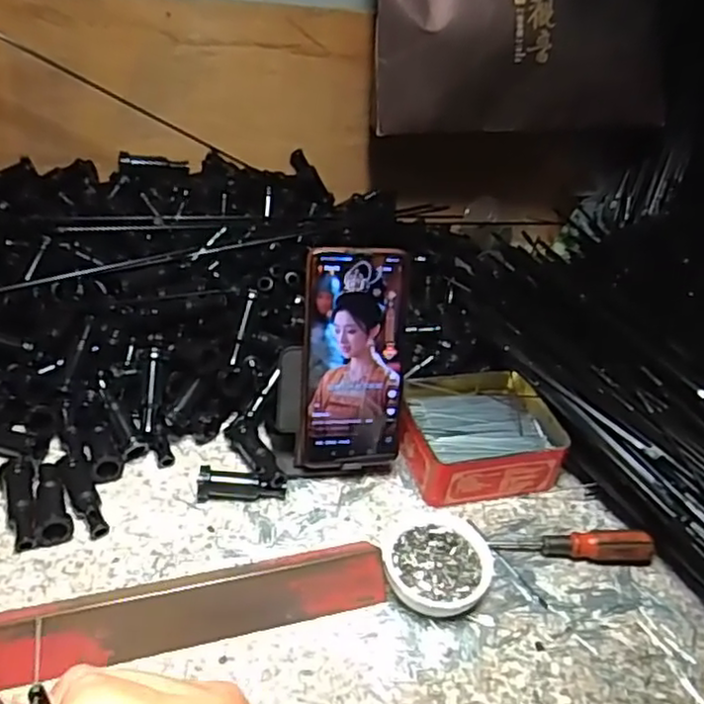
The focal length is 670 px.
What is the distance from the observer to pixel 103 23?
59.8 centimetres

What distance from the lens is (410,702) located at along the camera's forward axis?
16.03 inches

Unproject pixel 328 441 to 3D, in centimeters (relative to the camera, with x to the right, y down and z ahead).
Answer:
(-1.8, 6.9, 52.2)

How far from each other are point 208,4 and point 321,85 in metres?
0.130

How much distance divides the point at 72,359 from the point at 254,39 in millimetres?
345

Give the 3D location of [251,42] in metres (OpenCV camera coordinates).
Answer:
(-0.096, -0.296, 0.643)

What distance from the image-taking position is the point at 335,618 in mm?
442

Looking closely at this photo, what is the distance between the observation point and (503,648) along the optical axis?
443mm

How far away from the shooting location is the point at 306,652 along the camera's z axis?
424 mm

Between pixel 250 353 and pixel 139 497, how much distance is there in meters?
0.145

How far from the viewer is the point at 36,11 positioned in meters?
0.593

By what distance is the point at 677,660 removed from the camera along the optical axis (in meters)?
0.452

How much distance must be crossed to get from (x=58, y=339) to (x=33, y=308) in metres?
0.039

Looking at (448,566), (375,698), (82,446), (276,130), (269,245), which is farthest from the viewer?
(276,130)

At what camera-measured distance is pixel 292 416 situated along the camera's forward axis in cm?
51.8

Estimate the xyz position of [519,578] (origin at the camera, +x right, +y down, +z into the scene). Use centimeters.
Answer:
(12.1, 16.4, 48.8)

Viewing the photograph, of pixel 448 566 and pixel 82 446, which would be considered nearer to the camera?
pixel 448 566

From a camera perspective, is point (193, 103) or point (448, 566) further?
point (193, 103)

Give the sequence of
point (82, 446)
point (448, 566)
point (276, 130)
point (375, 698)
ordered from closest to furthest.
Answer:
point (375, 698) < point (448, 566) < point (82, 446) < point (276, 130)

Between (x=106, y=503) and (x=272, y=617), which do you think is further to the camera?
(x=106, y=503)

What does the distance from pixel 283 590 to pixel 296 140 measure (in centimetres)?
46.8

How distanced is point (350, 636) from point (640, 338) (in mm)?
331

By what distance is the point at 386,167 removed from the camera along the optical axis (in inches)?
30.73
